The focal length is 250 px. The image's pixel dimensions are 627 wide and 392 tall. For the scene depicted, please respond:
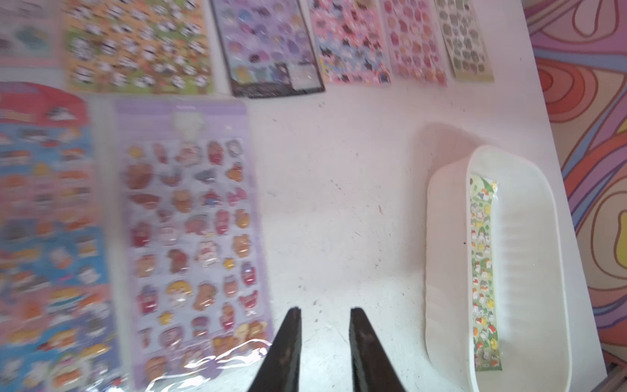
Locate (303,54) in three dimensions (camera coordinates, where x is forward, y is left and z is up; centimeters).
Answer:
(25.5, 1.0, 13.9)

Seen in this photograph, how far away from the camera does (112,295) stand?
0.179m

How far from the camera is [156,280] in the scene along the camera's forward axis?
0.190 meters

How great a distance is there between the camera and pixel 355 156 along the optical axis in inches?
10.57

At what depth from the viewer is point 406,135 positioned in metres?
0.301

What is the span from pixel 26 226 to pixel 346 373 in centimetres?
25.9

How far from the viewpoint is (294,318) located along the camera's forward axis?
0.089 meters

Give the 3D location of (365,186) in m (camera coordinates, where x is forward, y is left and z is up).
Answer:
(0.268, -0.056, 0.010)

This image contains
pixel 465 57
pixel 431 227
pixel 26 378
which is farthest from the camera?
pixel 465 57

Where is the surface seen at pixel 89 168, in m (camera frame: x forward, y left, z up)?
(0.181, 0.156, 0.018)

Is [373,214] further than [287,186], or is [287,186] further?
[373,214]

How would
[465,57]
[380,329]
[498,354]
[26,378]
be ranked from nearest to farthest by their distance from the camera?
[26,378], [380,329], [498,354], [465,57]

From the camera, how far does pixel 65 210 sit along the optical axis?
174 mm

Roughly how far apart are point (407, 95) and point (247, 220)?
9.60 inches

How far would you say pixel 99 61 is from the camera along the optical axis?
0.189 metres

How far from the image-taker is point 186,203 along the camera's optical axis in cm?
20.2

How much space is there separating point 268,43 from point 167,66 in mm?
94

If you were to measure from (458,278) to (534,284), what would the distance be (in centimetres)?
15.7

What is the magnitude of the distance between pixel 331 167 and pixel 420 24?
10.01 inches

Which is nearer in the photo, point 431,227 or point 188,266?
point 188,266

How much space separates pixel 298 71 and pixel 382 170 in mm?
134

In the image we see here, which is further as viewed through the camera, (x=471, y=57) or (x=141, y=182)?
(x=471, y=57)

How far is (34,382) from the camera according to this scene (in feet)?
0.528
